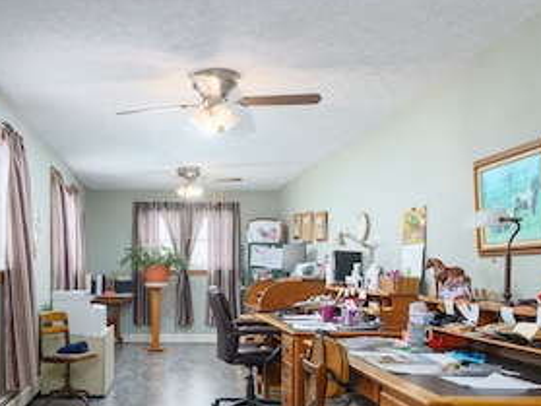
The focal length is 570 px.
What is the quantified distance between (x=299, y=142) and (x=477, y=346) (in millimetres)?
3047

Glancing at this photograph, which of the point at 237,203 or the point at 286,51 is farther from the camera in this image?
the point at 237,203

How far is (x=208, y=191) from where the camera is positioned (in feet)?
27.6

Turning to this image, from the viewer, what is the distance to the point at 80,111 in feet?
14.1

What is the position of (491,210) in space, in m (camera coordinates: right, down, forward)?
(1.02, 0.06, 3.02)

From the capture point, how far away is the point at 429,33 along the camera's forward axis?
3284 millimetres

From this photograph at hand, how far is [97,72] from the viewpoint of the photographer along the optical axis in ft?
11.4

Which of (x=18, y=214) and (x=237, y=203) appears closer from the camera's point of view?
(x=18, y=214)

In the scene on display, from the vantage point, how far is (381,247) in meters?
4.96

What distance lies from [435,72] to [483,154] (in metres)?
0.68

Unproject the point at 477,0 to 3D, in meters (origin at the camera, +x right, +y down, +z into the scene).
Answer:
(0.88, -0.87, 2.93)

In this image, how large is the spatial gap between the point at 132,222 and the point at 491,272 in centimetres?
592

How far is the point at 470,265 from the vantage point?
140 inches

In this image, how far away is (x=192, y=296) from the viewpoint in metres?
8.47

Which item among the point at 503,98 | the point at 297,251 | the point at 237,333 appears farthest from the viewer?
the point at 297,251

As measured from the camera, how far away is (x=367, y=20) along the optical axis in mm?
3066

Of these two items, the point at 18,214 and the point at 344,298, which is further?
the point at 344,298

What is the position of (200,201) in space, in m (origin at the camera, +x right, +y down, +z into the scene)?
(-1.07, -0.01, 8.61)

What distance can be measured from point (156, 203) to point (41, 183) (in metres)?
3.40

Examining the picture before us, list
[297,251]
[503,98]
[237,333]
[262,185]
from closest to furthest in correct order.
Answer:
[503,98] → [237,333] → [297,251] → [262,185]

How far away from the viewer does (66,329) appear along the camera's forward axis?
468cm

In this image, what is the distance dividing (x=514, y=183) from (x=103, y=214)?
632cm

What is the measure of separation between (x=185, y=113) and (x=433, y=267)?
2089mm
